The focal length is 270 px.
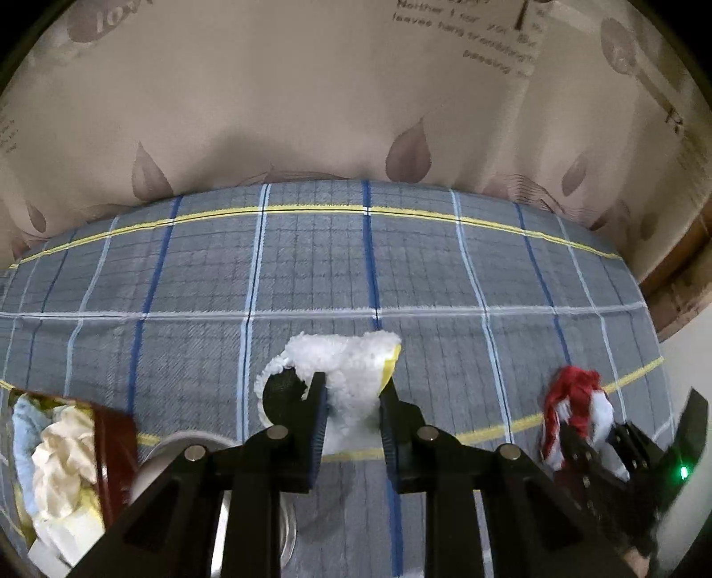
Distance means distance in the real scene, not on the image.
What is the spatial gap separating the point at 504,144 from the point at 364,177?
6.92 inches

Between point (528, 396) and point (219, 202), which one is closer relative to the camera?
point (528, 396)

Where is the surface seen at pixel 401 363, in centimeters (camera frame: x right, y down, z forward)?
(3.5, 3.9, 18.5)

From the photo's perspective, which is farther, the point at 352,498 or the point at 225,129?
the point at 225,129

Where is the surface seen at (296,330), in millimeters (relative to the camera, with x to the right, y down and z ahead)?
(-39, 17, 192)

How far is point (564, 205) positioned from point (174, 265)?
1.767 ft

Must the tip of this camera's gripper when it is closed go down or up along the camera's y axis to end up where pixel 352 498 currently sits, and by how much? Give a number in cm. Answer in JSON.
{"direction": "down", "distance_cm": 8.3}

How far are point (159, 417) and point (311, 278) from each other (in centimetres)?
16.2

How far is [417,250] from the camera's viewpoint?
0.769 ft

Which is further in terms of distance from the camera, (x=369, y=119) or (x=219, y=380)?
(x=369, y=119)

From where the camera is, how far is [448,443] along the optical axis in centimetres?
7.0

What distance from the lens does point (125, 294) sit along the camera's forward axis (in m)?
0.195

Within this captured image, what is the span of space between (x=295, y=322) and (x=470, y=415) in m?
0.142

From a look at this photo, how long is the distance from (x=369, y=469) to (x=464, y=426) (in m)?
0.071

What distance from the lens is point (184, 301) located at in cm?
19.7

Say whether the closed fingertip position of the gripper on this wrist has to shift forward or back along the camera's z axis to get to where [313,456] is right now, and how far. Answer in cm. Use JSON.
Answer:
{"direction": "back", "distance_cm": 6.1}

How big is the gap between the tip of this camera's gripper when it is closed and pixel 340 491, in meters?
0.079

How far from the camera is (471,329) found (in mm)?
201

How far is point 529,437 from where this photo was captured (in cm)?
15.7

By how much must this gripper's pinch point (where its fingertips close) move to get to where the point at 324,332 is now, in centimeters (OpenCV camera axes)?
(-1.8, -1.7, 6.2)

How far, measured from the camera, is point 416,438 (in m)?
0.073

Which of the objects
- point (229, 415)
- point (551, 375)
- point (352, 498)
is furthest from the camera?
point (551, 375)

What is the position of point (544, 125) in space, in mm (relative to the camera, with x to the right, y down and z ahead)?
(233, -218, 210)

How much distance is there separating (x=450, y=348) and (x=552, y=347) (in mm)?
109

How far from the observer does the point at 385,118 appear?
0.220 metres

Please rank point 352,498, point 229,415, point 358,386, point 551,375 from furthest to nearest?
point 551,375 → point 229,415 → point 352,498 → point 358,386

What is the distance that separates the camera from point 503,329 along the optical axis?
0.202 m
